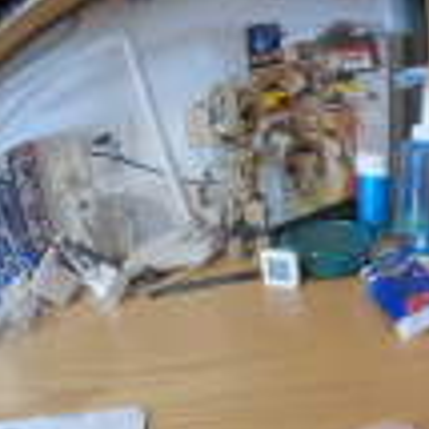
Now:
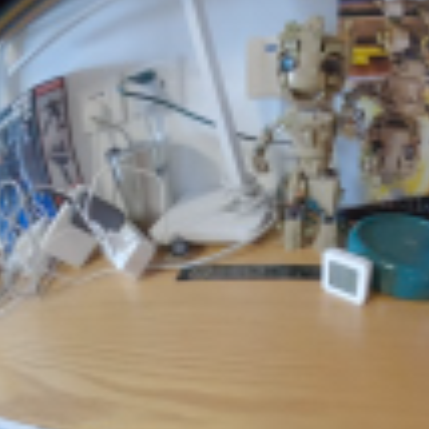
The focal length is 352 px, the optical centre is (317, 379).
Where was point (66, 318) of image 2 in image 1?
[60, 341]
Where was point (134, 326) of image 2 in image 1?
[120, 334]
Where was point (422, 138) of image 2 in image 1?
[327, 156]
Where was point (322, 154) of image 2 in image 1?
[250, 182]
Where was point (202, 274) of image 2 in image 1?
[169, 291]
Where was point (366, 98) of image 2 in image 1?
[279, 133]
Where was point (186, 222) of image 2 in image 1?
[150, 255]
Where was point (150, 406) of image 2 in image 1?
[142, 380]
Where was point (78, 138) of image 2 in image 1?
[49, 198]
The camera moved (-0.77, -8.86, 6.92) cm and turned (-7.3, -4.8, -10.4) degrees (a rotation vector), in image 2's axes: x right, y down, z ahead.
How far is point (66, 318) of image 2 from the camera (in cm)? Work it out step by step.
In image 1: (60, 341)
Lens distortion: too large to triangulate
Depth by eye ≈ 31.7 cm
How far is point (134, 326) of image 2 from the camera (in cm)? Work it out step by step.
In image 1: (120, 334)
Lens distortion: too large to triangulate
Depth by eye ≈ 30.3 cm
